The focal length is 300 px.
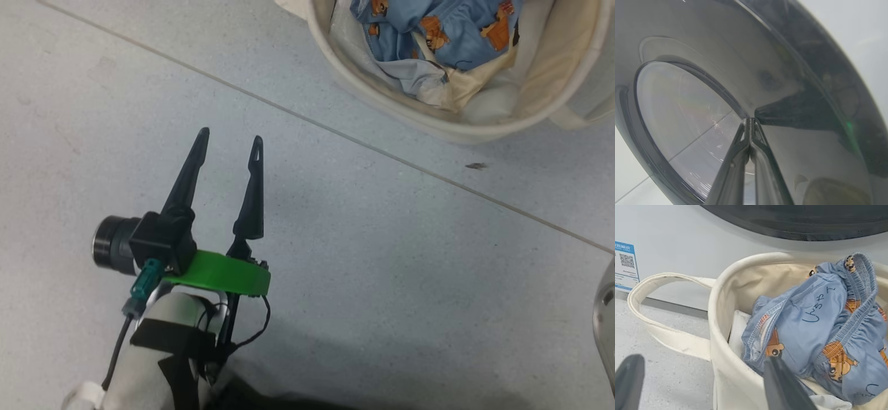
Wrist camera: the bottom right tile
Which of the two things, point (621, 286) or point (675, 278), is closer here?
point (675, 278)

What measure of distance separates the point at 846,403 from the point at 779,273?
7.77 inches

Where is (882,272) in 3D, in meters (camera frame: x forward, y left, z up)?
(0.438, -0.176, 0.046)

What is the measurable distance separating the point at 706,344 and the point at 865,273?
0.651 feet

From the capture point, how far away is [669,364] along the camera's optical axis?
0.53 metres

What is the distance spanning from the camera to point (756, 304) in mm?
435

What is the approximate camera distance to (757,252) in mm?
484

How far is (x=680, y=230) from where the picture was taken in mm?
481

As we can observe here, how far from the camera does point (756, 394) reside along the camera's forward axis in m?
0.29

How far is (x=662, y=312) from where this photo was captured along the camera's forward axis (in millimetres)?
623

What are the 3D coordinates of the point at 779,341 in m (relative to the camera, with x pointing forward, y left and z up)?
(0.356, -0.031, -0.040)

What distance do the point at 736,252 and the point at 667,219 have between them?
118mm

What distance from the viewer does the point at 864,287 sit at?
1.202 ft

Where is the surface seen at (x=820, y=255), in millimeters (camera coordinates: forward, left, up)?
(448, -95, 71)

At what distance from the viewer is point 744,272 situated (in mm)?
430

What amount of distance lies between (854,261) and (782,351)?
0.13 metres

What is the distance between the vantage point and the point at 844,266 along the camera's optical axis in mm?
376

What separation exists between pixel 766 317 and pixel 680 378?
0.762 feet

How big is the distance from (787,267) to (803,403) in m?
0.38
